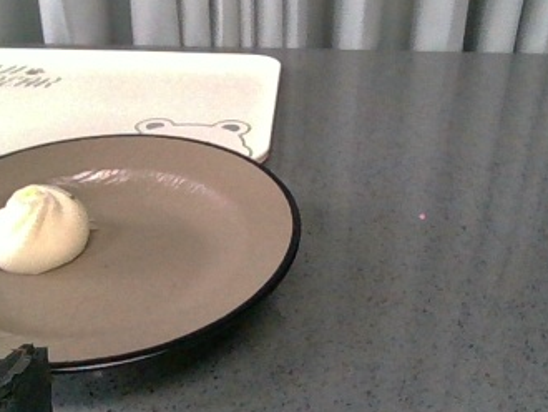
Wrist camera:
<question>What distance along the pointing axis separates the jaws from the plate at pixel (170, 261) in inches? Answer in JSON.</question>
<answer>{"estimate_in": 9.3}</answer>
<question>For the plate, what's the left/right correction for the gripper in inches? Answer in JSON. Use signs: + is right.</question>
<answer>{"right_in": -2.2}</answer>
